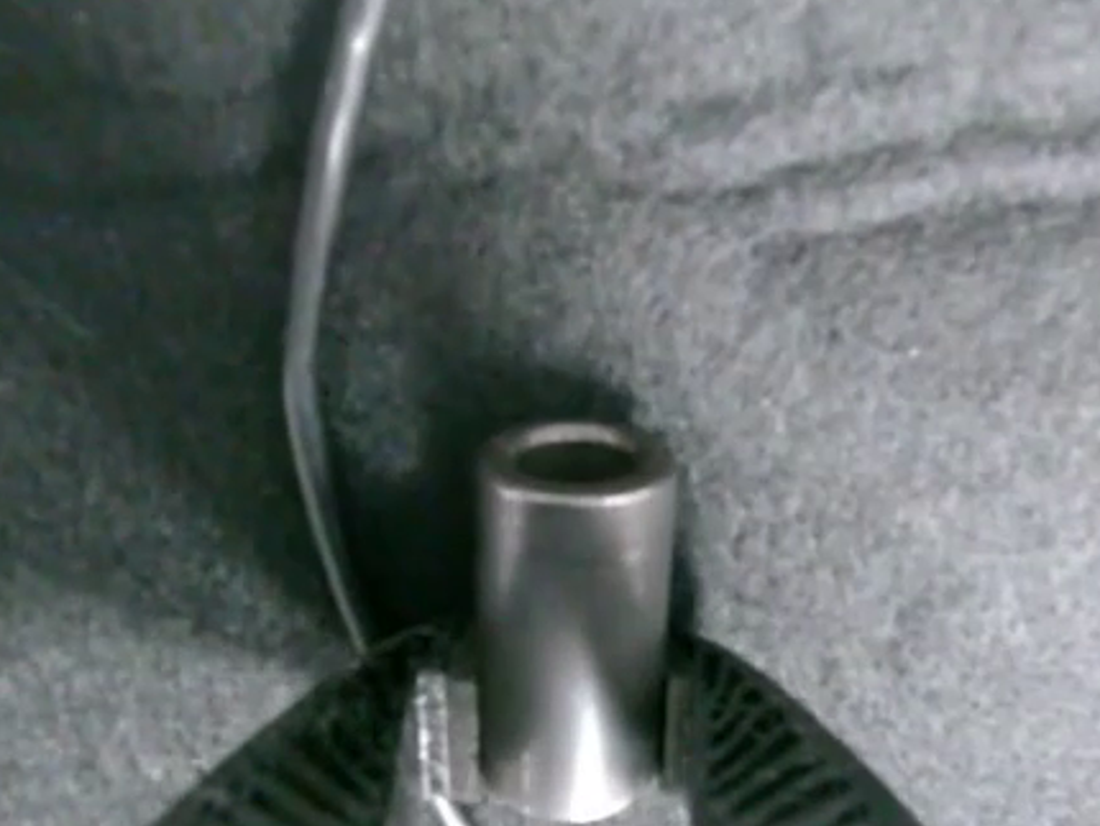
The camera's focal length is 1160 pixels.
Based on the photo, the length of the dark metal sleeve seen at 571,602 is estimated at 4.4 cm.
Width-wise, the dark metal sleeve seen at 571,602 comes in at 2.1 cm.
